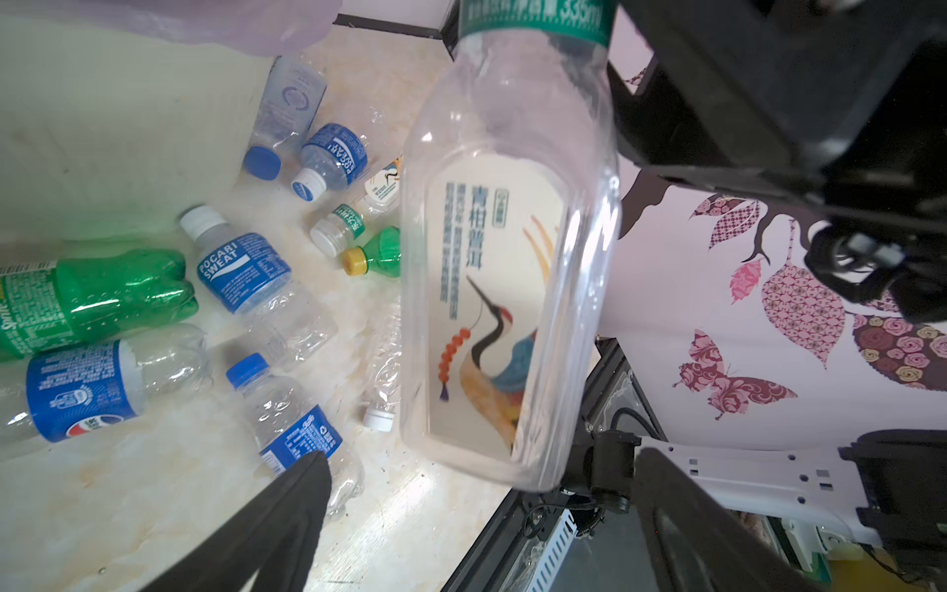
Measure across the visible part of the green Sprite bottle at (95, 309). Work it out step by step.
Real size ≈ 5.6 cm
Edge pixels: (87, 259), (100, 339)
Apparent size = √((100 - 87)² + (339 - 259)²) = 81 px
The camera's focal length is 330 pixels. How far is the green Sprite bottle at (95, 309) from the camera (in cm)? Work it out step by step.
Depth = focal length · real size / apparent size = 330 · 5.6 / 81 = 22.8 cm
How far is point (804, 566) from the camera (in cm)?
91.3
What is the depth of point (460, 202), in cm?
7.7
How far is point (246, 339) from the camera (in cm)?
33.0
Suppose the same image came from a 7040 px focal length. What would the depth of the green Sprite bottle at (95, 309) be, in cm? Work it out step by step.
Depth = focal length · real size / apparent size = 7040 · 5.6 / 81 = 486.7 cm
